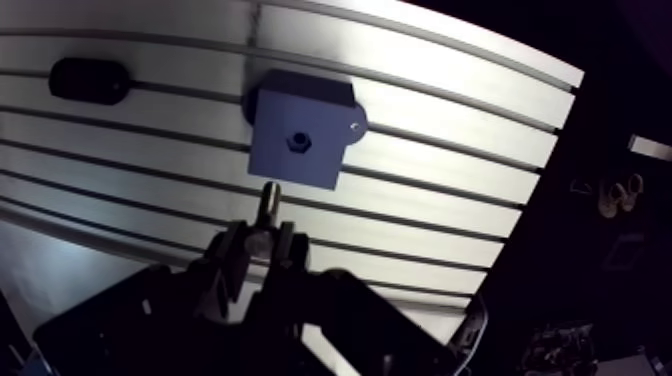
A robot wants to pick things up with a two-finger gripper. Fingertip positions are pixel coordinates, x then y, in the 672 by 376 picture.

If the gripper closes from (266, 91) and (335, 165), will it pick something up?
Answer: No

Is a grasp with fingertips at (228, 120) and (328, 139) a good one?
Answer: No

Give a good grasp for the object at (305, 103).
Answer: [[250, 117], [353, 137]]

